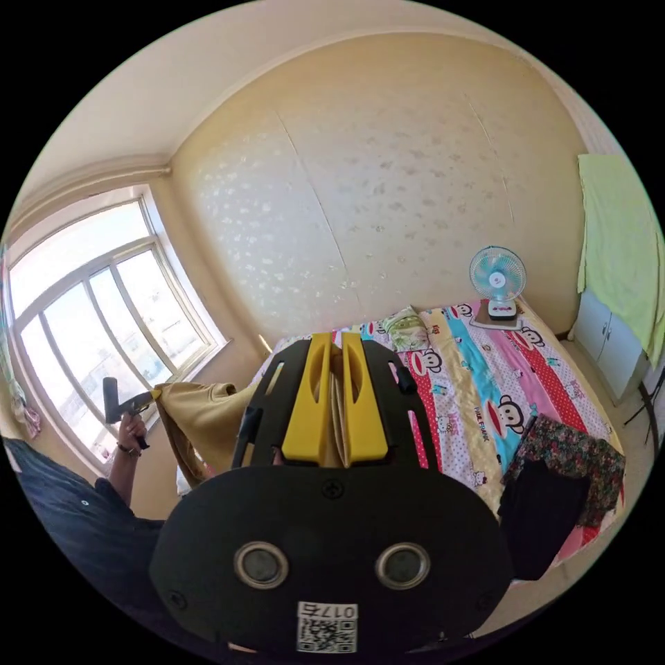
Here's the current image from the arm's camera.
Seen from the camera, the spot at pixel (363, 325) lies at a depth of 1.388 m.
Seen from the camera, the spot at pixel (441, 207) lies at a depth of 0.804 m.
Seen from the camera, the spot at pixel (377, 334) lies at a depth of 1.231 m.
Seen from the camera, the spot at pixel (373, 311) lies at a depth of 1.336 m.
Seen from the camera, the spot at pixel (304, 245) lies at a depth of 1.175 m.
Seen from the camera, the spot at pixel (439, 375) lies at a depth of 0.779 m.
